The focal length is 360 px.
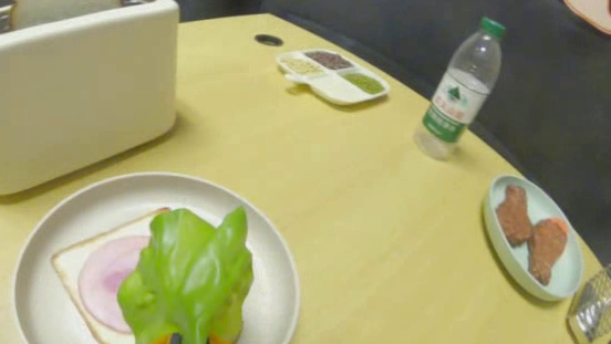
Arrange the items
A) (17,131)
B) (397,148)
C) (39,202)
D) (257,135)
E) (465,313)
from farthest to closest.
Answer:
(397,148) → (257,135) → (465,313) → (39,202) → (17,131)

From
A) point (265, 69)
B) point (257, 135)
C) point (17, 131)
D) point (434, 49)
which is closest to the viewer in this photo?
point (17, 131)

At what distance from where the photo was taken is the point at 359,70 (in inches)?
23.79

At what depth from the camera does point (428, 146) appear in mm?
479

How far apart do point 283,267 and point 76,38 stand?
246 mm

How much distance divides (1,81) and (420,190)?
0.43m

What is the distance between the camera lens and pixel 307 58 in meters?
0.59

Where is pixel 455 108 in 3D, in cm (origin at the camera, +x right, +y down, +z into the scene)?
(19.5, -9.2, 42.9)

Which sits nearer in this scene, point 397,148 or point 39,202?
point 39,202

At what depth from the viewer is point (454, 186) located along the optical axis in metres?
0.45

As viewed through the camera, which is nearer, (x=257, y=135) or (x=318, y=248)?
(x=318, y=248)

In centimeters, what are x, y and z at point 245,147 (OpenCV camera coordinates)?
(-6.6, -3.1, 39.8)

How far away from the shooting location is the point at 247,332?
0.23m

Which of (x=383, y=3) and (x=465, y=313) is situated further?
(x=383, y=3)

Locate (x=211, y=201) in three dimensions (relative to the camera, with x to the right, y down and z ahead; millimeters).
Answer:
(-76, 28, 288)

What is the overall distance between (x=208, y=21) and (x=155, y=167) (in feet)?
1.61

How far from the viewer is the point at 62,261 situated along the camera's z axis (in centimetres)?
20.0

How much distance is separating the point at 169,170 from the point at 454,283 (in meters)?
0.32

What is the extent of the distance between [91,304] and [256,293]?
0.12 m

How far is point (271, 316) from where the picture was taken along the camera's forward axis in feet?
0.80

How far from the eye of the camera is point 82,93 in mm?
240

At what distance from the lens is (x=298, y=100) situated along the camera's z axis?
1.654ft

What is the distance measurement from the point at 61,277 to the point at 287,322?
0.16 metres
